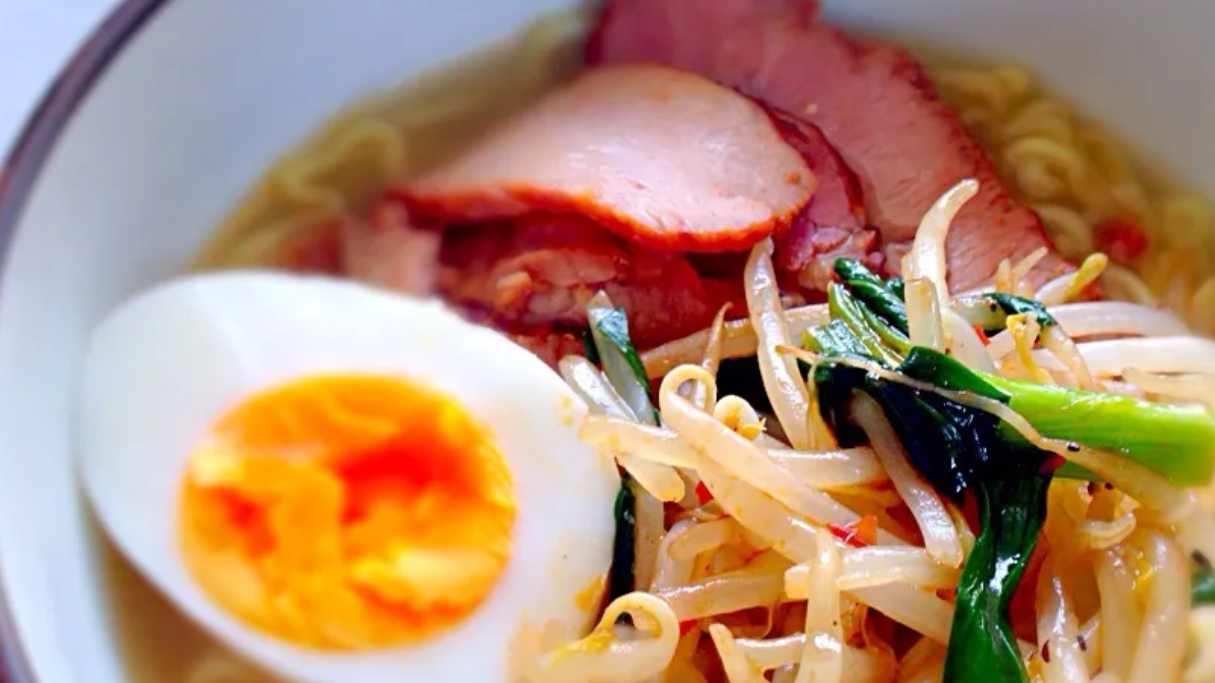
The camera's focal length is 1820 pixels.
Q1. Checking: how far is the egg yolk from my camera right now? Give it in centimetres. No need to be exact.
A1. 18 centimeters

Q2. Please verify whether the lens is less than 30 centimeters from the boiled egg half.
A2. yes

Q3. Which is farther out, the sliced chashu pork at (818,91) or point (521,6)?
A3. point (521,6)

Q4. Estimate depth: the egg white. Give it in centimetres. No need to be exact.
A4. 18 centimeters

Q5. Where along the depth axis is the green leafy vegetable at (983,580), counting from the camera? Give it in centimetres. No need to be exact.
A5. 16 centimeters

